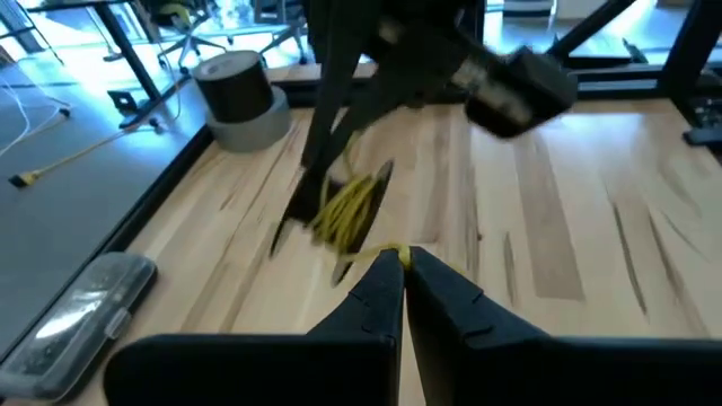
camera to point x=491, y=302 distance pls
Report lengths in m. 0.071 metres
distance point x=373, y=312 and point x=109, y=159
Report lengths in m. 2.889 metres
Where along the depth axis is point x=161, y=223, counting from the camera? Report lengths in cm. 51.1 centimetres
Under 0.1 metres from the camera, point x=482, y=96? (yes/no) No
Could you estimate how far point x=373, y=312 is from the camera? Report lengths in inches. 2.6 inches
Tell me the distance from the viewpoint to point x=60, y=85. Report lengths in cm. 348.0 centimetres
